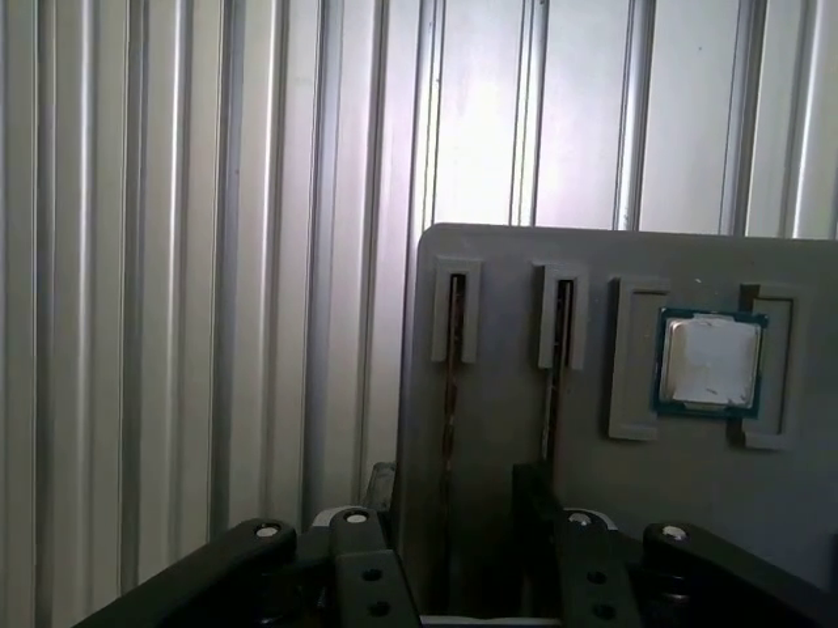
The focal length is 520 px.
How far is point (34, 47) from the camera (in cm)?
21.1
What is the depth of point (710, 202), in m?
0.191
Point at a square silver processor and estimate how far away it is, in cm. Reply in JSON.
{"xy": [711, 352], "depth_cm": 17.6}
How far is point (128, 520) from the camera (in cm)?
22.1
